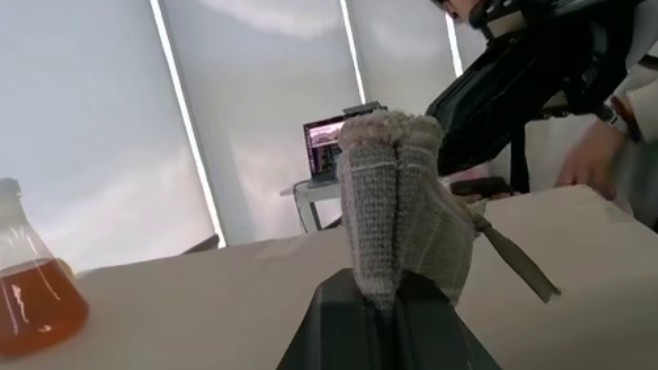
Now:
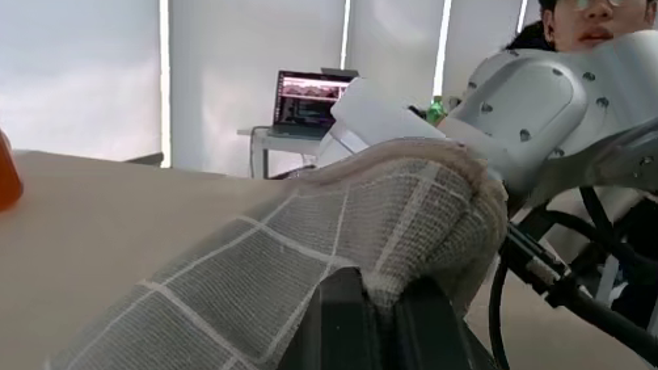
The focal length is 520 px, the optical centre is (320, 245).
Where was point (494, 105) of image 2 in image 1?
moved
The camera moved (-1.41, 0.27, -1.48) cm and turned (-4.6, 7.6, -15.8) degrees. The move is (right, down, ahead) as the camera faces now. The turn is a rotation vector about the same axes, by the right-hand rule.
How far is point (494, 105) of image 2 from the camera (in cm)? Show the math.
In image 1: it moved, so can't triangulate
Depth ≈ 22.6 cm
